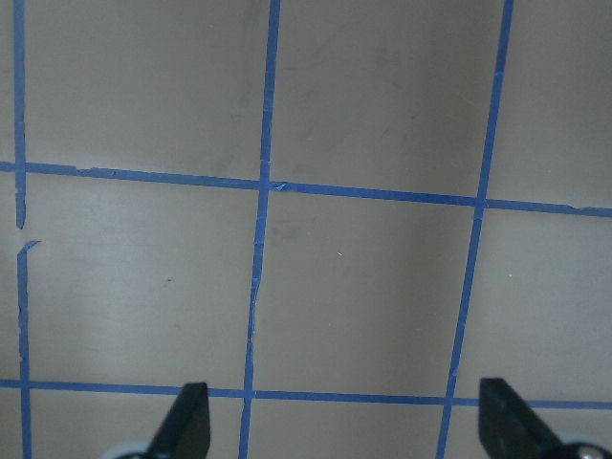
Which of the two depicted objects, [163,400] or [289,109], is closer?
[289,109]

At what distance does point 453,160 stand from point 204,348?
34.0 cm

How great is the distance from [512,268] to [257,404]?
32.7cm

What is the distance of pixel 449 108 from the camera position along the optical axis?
1.517 feet

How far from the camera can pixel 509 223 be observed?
19.29 inches

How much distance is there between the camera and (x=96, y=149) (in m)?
0.444

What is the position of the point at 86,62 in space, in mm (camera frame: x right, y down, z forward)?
(-214, -163, 429)

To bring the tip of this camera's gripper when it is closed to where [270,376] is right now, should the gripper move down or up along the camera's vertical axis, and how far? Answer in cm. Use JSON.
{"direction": "down", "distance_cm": 10.7}

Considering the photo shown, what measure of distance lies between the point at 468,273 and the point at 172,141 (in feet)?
1.143

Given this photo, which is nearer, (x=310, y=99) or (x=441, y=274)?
(x=310, y=99)

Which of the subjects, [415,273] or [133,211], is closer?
[133,211]

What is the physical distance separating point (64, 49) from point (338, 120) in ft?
0.899

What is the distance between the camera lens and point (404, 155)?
0.468 meters

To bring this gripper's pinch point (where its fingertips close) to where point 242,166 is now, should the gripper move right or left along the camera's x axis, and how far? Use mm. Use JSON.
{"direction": "left", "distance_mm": 79}

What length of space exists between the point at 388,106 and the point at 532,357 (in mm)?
337

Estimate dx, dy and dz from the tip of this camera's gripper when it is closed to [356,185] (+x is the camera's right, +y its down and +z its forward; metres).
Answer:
(0.040, -0.106, 0.310)

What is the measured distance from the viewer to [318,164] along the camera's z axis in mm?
463

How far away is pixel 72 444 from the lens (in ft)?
1.641

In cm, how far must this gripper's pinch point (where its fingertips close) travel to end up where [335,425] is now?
39.8

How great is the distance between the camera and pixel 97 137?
0.442 meters

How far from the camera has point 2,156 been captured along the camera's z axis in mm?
439

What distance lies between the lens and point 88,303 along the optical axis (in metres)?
0.472

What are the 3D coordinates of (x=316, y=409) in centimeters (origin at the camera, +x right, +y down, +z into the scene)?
(1.0, 20.7, 51.4)

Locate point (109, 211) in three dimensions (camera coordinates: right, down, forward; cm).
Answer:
(-20.3, -2.0, 45.6)

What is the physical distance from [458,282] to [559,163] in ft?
0.553
